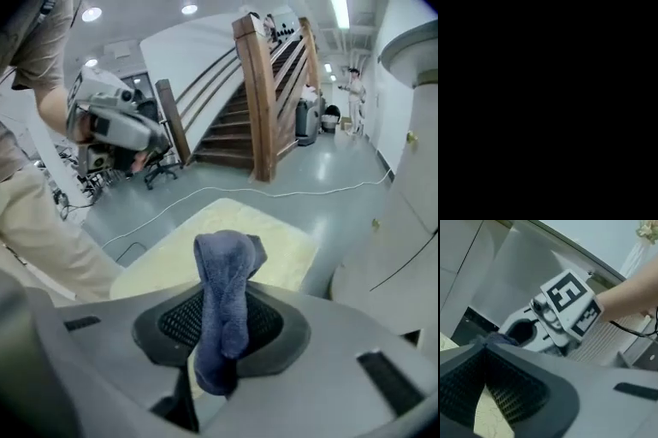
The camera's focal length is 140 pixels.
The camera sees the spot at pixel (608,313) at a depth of thirteen inches.
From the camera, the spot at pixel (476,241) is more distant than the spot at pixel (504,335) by four inches.
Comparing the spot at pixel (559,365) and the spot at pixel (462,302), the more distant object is the spot at pixel (462,302).
